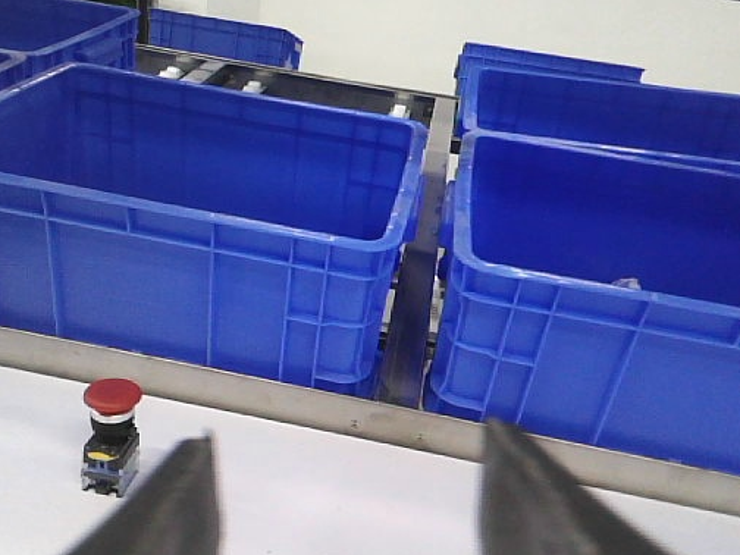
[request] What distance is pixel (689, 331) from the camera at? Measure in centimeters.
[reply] Roughly 53.9 cm.
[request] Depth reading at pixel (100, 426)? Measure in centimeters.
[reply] 48.8 cm.
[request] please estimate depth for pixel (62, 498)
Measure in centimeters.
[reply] Its depth is about 49.5 cm.
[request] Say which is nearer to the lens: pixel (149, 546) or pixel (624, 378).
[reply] Pixel (149, 546) is in front.
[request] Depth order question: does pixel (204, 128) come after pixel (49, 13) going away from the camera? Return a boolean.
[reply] false
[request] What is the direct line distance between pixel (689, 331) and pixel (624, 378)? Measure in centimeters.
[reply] My estimate is 6.0 cm.
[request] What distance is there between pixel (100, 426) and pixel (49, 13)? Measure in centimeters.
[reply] Around 88.1 cm, point to point.
